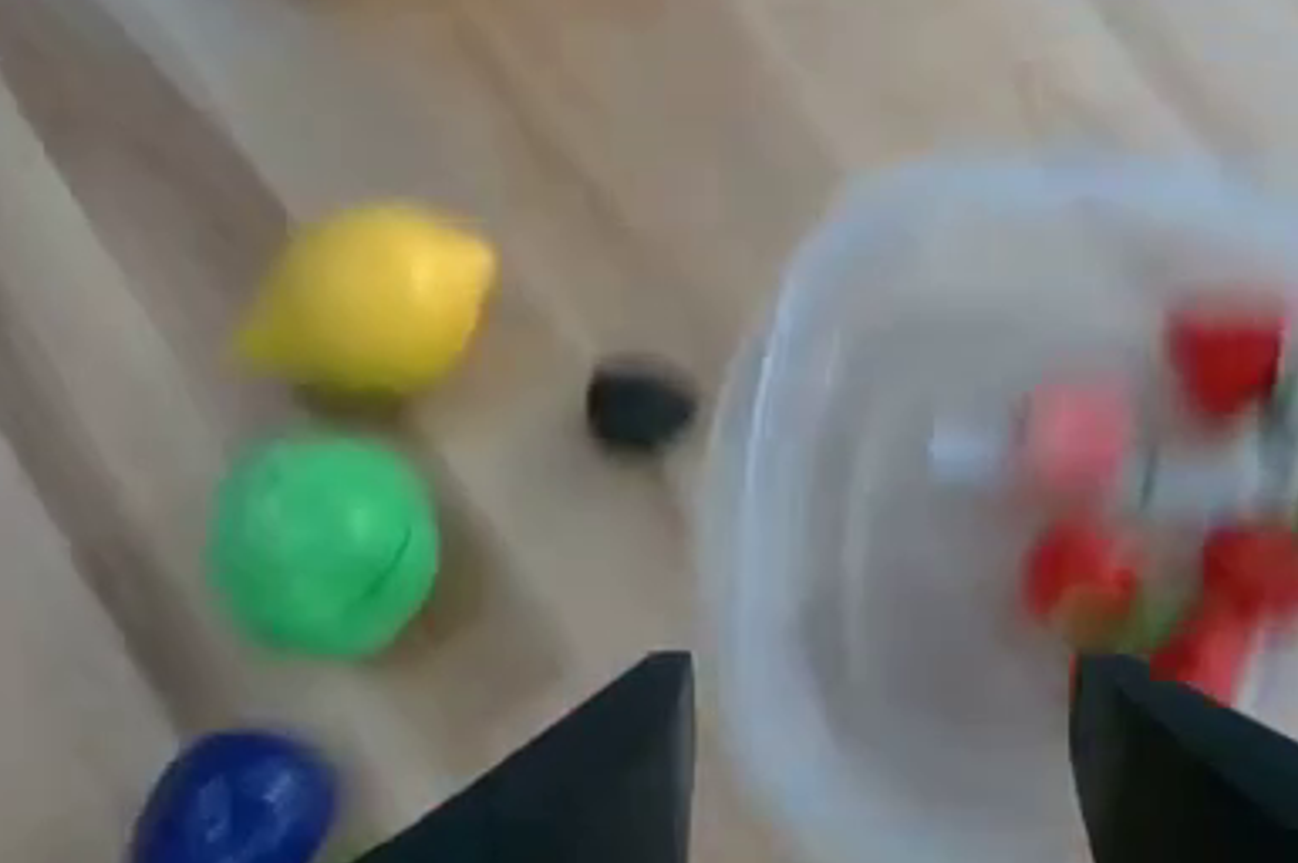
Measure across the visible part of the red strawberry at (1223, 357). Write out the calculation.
True size ≈ 2.8 cm
Edges: (1171, 357), (1282, 357)
Size in the image = 1282 - 1171 = 111 px
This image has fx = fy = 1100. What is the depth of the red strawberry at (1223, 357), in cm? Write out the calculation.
Depth = focal length × true size / size in the image = 1100 × 2.8 / 111 = 27.7 cm
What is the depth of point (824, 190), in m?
0.296
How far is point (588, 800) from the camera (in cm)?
7.3
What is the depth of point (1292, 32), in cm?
31.4
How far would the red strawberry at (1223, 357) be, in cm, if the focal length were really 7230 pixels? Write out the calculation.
Depth = focal length × true size / size in the image = 7230 × 2.8 / 111 = 182.4 cm
